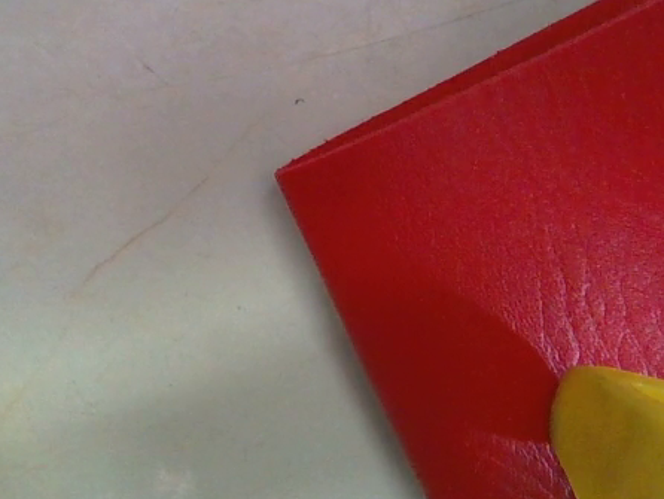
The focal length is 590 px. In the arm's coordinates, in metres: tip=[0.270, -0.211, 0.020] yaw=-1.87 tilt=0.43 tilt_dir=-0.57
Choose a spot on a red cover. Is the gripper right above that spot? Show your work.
Red cover: pixel (515, 227)
Spot straight below the gripper: (256, 384)
Offset right in the picture ≈ 0.042 m
Offset up in the picture ≈ 0.026 m
Picture right, in the arm's axes = (cos(yaw), sin(yaw)) = (cos(-1.87), sin(-1.87)) = (-0.295, -0.956)
Picture up, in the arm's axes = (-sin(yaw), cos(yaw)) = (0.956, -0.295)
Move = offset right · picture right + offset up · picture up = 0.042 · (-0.295, -0.956) + 0.026 · (0.956, -0.295) = (0.012, -0.048) m
New position = tip + move = (0.270, -0.211) + (0.012, -0.048) = (0.282, -0.259) m
Distance to move = √(0.012² + (-0.048)²) = 0.049 m
Lined up (within 0.02 m)? 0.049 ≥ 0.02, so no
